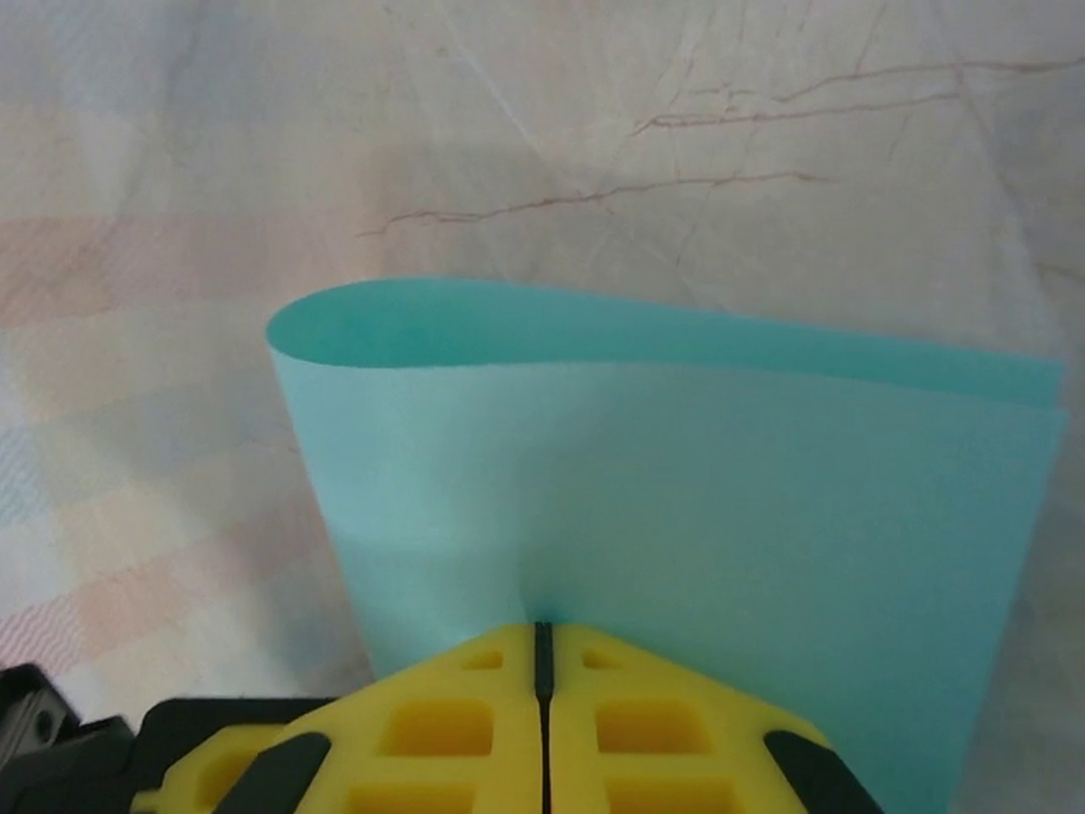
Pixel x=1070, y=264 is 0.0 cm above the table.
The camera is 6.9 cm above the table.
